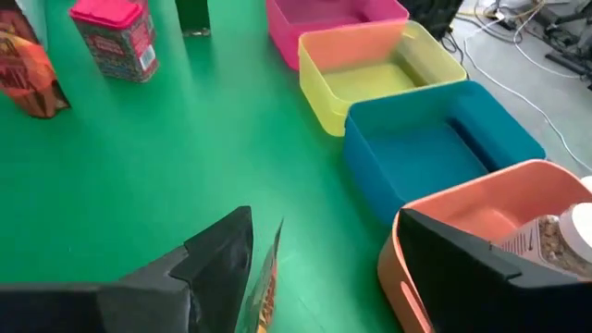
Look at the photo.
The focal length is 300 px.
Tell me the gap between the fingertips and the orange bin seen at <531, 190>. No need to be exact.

It measures 0.30 m.

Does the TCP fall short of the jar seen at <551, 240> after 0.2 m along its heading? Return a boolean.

false

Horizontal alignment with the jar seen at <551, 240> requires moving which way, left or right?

From what I can see, right.

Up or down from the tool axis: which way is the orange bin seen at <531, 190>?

The gripper should go down.

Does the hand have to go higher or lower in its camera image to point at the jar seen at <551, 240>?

Down, in the camera frame.

